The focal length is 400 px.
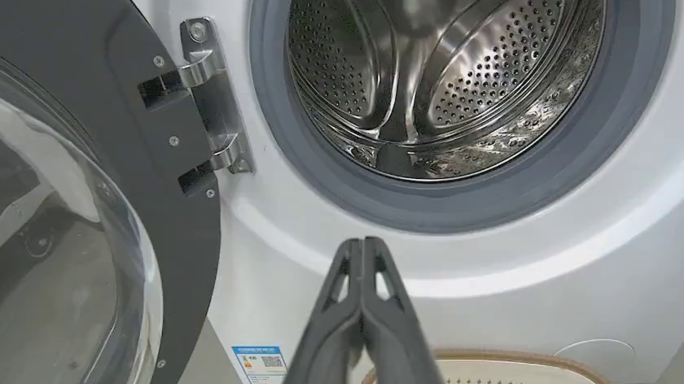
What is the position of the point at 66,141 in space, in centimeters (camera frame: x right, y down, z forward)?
(-17.1, -3.1, 25.2)

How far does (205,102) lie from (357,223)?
0.192 meters

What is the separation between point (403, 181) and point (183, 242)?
0.264m

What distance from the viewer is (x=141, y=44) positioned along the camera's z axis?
0.281 meters

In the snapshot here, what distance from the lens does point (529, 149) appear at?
44.1 centimetres

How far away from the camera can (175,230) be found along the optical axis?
33.0 cm

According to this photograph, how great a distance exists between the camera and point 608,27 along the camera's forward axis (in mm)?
329

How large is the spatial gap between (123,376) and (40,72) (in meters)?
0.195

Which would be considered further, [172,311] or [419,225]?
[419,225]

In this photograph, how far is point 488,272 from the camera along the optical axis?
45.0 centimetres

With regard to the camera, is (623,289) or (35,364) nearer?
(35,364)

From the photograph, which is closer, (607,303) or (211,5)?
(211,5)

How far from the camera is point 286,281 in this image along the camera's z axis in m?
0.465

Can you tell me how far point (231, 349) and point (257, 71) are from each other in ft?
1.297

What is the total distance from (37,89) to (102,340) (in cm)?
19.0

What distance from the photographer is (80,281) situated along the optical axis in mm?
293

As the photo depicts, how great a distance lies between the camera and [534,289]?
431 mm

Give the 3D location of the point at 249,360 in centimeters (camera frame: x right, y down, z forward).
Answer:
(-13.5, 24.4, 56.6)

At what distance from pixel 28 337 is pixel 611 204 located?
0.522m

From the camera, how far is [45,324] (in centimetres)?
29.4

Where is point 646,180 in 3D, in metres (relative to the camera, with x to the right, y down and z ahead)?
(0.294, -0.012, 0.366)
